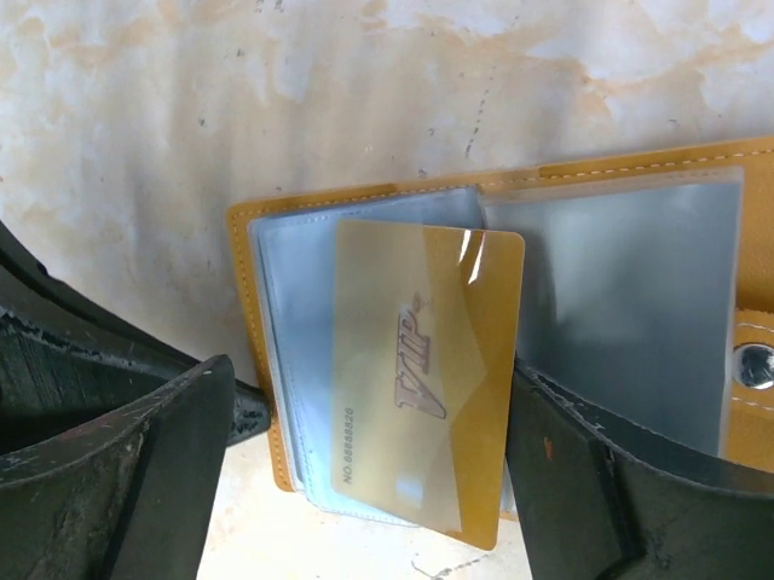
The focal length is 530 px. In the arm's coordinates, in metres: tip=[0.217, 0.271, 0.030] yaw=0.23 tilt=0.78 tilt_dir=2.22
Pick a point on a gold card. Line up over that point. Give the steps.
Gold card: pixel (426, 277)
Where the gripper would land: (364, 365)
Offset right in the picture ≈ 0.019 m
Offset up in the picture ≈ 0.026 m
Picture right, in the arm's axes = (cos(yaw), sin(yaw)) = (cos(0.23), sin(0.23)) = (0.974, 0.228)
Picture up, in the arm's axes = (-sin(yaw), cos(yaw)) = (-0.228, 0.974)
Move = offset right * picture right + offset up * picture up = 0.019 * (0.974, 0.228) + 0.026 * (-0.228, 0.974) = (0.013, 0.030) m
New position = tip + move = (0.217, 0.271) + (0.013, 0.030) = (0.230, 0.301) m
Distance to move = sqrt(0.013^2 + 0.030^2) = 0.033 m
Already lined up (within 0.02 m)? 0.033 >= 0.02, so no
